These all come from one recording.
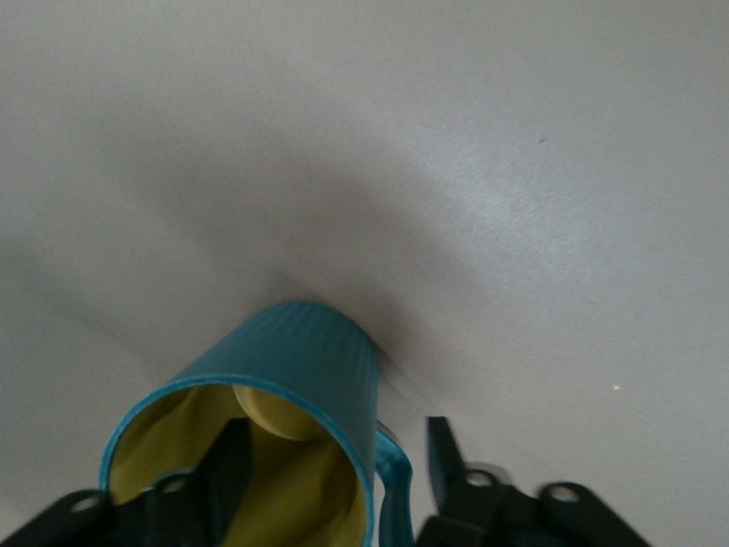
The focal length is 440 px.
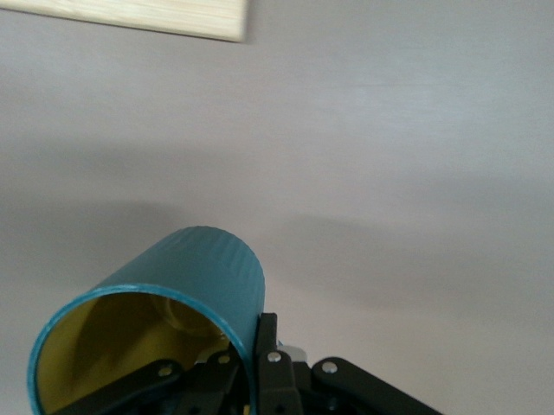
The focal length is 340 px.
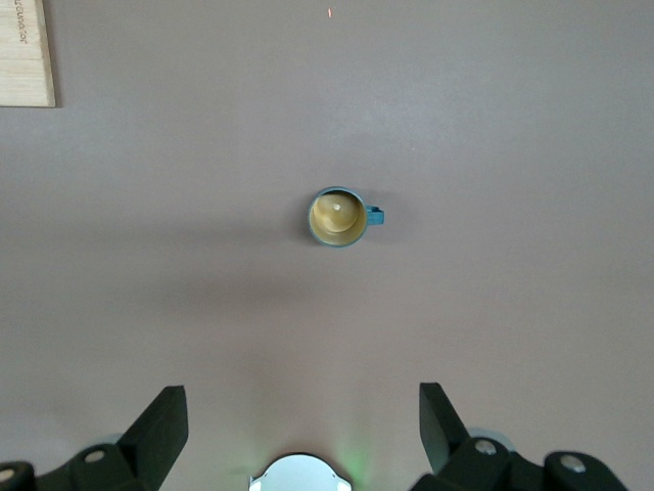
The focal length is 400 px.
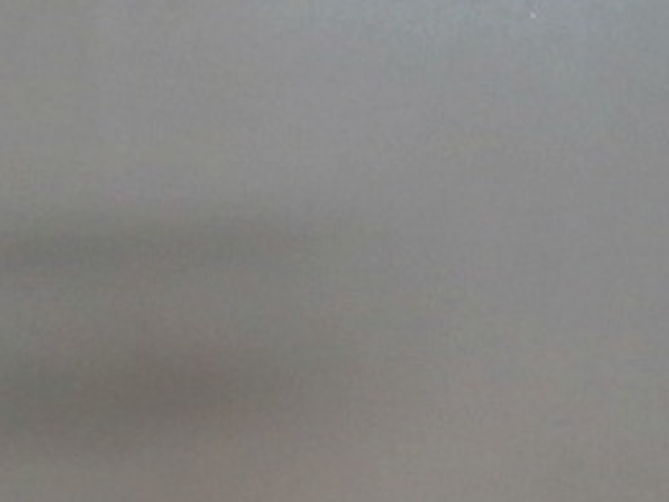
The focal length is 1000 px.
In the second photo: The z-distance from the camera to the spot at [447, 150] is 310 mm.
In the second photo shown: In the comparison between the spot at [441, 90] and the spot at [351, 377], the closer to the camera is the spot at [351, 377].
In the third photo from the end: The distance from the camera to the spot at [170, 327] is 209 mm.
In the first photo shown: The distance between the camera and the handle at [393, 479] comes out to 207 mm.
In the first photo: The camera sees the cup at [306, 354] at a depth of 152 mm.
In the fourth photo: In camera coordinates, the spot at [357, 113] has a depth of 615 mm.
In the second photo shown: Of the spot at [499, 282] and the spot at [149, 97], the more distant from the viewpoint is the spot at [499, 282].
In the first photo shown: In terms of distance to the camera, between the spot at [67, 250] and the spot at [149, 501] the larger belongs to the spot at [67, 250].
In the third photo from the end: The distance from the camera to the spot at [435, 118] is 303 mm.
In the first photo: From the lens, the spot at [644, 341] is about 192 mm away.
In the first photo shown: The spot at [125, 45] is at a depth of 185 mm.
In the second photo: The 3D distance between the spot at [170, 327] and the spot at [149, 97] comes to 197 mm.
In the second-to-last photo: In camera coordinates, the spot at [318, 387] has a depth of 688 mm.
